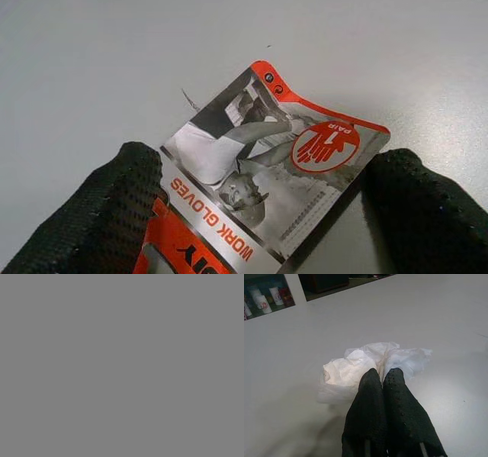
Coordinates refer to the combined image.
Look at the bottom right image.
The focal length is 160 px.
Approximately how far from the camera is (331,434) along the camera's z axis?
150mm

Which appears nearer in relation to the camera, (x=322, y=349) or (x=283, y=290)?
(x=322, y=349)

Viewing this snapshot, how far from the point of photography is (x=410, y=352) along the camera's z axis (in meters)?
0.114

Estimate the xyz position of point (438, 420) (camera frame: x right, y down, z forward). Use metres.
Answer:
(0.065, 0.051, 0.146)

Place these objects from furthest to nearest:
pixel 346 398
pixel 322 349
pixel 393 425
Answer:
pixel 322 349 → pixel 346 398 → pixel 393 425

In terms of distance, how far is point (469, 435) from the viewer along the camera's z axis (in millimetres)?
133

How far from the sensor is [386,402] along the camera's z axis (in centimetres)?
6.9

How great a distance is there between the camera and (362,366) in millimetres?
121

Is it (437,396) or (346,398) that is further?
(437,396)

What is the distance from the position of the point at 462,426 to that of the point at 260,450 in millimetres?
181

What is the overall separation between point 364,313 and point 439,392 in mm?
264

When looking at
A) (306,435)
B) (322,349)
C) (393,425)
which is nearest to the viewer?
(393,425)

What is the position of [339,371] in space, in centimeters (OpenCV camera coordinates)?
(-2.1, 0.5, 12.3)

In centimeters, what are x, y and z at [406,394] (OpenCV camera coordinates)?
(1.7, 1.2, 6.8)

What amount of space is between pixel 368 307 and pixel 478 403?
32.7cm

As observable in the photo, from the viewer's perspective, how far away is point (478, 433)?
13.4 cm

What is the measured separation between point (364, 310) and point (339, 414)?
294 millimetres

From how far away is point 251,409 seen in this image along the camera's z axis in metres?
0.182

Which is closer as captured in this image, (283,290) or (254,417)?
(254,417)

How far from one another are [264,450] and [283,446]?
0.017m

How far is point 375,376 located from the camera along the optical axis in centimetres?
8.2

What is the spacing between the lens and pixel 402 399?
0.214 ft

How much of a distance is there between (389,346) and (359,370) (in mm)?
31
